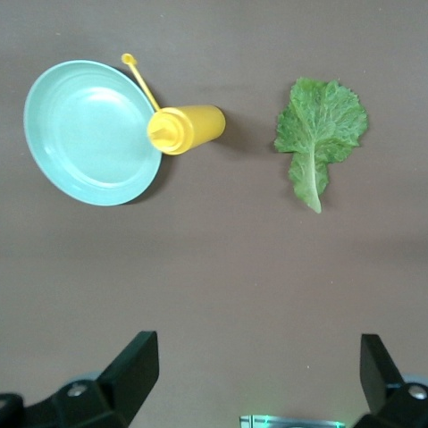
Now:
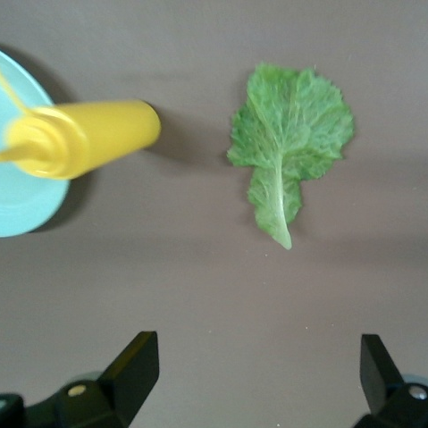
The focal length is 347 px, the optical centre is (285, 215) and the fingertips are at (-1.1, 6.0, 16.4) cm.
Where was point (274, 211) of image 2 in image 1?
[308, 184]
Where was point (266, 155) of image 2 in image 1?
[303, 144]
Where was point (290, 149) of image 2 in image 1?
[321, 139]
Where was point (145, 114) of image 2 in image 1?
[216, 115]
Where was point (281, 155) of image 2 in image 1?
[313, 143]
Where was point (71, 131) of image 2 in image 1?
[185, 123]
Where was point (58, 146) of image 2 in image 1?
[179, 131]
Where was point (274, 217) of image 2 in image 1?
[308, 189]
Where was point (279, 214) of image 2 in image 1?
[312, 187]
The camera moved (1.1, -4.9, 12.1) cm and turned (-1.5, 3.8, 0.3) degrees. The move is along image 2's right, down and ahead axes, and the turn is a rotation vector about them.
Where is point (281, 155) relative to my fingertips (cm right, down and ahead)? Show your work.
Match in image 1: (313, 143)
Lens distortion: small, but the parallax is too slight for a reliable depth
Depth by eye ≈ 33.8 cm
Right of the camera = (x − centre x) × depth / focal length = (281 − 285) × 33.8 / 347 = -0.4 cm
Down from the camera = (y − centre y) × depth / focal length = (155 − 215) × 33.8 / 347 = -5.8 cm
From the fingertips = (right, down, depth) − fingertips = (-0.4, -5.8, 33.8) − (-1.1, 6.0, 16.4) = (0.7, -11.8, 17.4) cm
Between the fingers? no
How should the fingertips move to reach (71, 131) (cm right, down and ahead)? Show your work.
Match in image 1: (185, 123)
Lens distortion: small
Without the rotation = (185, 123) rotated by (1.5, -3.8, -0.3) degrees = (158, 112)
Shift in x = 158 − 71 = 87 px
Pixels from centre = 158 − 285 = -127 px
Depth = (focal length × move right − pixels from centre × move ahead) / shift = (347 × 1.1 − (-127) × 12.1) / 87 = (381.7 − (-1536.7)) / 87 = 1918.4 / 87 = 22.1 cm
Right of the camera ≈ -13.8 cm
Down from the camera ≈ -5.4 cm
From the fingertips = (right, down, depth) − fingertips = (-13.8, -5.4, 22.1) − (-1.1, 6.0, 16.4) = (-12.7, -11.4, 5.7) cm
Between the fingers? no
